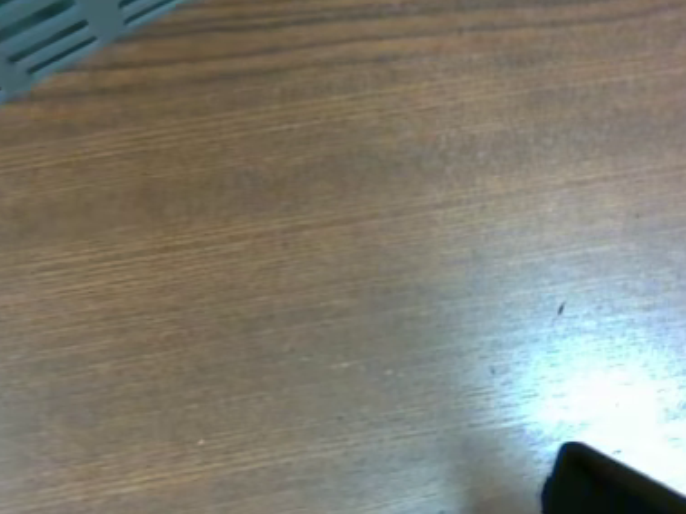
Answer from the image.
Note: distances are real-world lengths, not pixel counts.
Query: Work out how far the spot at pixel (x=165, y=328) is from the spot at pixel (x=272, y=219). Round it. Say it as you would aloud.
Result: three inches
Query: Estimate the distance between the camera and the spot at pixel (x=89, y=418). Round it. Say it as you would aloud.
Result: ten inches
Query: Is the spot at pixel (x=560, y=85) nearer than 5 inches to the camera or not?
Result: nope
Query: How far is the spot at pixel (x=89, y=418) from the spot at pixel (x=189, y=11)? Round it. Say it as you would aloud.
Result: seven inches
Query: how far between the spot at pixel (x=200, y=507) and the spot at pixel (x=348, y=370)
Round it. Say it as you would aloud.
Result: four inches
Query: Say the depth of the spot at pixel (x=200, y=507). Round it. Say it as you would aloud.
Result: ten inches
